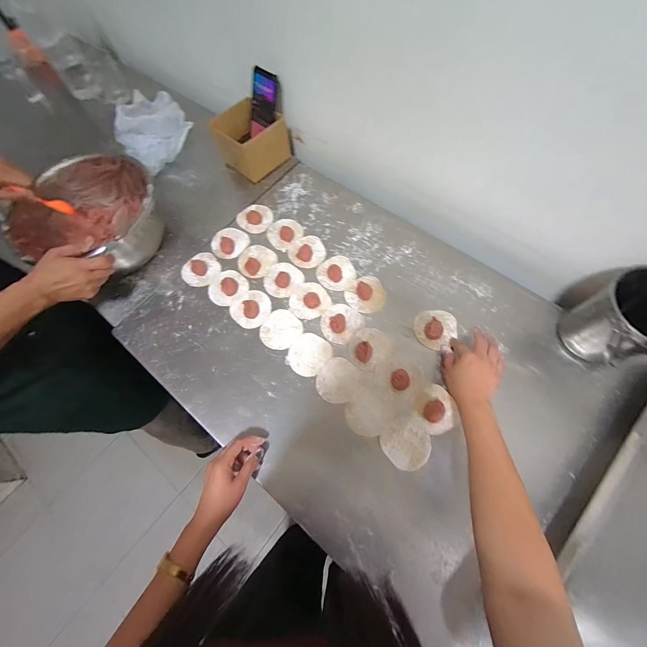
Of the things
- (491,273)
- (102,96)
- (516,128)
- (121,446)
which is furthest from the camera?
(121,446)

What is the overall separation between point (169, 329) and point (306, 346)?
0.951 feet

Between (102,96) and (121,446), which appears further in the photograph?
(121,446)

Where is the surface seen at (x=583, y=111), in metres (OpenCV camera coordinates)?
(0.552, -0.449, 0.601)

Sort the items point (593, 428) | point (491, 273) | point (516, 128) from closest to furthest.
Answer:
point (593, 428) → point (491, 273) → point (516, 128)

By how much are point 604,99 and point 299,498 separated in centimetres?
96.6

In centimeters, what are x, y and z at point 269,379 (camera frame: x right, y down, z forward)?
(-10.4, 10.7, 54.2)

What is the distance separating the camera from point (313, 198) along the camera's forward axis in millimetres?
696

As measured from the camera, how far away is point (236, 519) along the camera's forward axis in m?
1.105

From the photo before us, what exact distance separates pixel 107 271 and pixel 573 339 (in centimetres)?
86.9

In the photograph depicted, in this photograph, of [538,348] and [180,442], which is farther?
[180,442]

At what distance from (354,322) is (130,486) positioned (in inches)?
55.92

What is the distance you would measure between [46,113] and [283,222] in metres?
0.999

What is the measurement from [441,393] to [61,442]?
156.9 centimetres

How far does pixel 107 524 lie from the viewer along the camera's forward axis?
1.277 m

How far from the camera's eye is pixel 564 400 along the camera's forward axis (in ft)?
1.624

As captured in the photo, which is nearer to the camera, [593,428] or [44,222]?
[593,428]

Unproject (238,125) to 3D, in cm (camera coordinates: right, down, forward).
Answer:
(-21.2, -49.3, 70.5)

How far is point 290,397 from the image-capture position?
0.526 m

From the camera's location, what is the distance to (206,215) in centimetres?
70.8

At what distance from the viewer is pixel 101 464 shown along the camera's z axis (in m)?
1.276

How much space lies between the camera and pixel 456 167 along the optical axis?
2.460 feet

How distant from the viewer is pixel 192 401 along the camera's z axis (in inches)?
20.94
